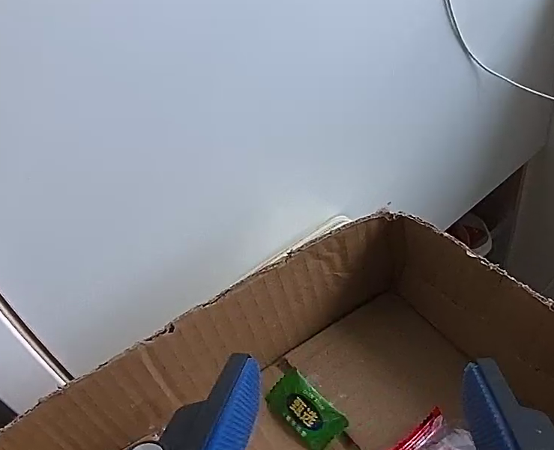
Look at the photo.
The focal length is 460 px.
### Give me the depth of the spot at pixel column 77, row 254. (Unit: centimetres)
About 23.6 centimetres.

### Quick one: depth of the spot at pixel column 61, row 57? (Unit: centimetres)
About 18.5 centimetres.

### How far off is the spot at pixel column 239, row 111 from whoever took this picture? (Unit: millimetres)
About 261 millimetres.

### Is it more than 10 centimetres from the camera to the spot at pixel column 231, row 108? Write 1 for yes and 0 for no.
1

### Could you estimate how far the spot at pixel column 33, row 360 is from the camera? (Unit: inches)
About 9.2 inches.

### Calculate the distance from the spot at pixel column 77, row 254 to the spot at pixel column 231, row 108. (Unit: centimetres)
About 11.7 centimetres.

